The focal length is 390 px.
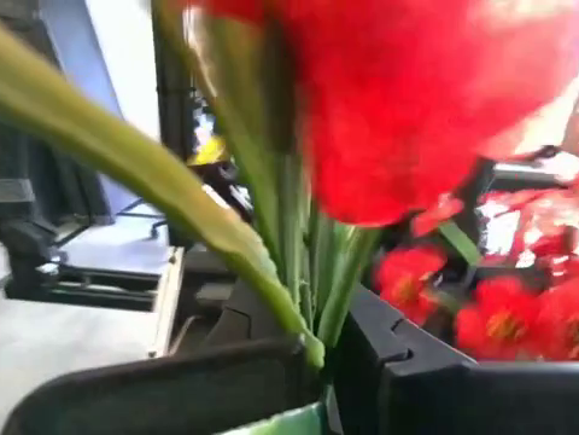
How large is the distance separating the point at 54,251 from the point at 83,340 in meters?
1.391

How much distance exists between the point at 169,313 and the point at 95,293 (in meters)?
0.168

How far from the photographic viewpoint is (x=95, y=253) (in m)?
2.528

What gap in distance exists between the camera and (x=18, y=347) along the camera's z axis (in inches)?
66.88

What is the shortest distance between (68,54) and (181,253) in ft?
8.978

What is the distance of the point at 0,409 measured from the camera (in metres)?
1.404

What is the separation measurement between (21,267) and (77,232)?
2.531 metres

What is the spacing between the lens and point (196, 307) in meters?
0.547

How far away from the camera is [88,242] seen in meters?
2.669

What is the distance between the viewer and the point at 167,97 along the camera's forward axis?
1.501 ft

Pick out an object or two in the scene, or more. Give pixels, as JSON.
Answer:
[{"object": "blossoms", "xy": [427, 109]}]

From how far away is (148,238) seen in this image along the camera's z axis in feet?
9.041

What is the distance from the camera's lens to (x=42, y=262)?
0.575 meters

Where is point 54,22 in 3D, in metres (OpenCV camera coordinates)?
(-1.512, -1.254, 2.500)

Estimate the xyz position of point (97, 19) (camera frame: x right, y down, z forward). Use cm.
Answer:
(-140.3, -143.6, 283.2)
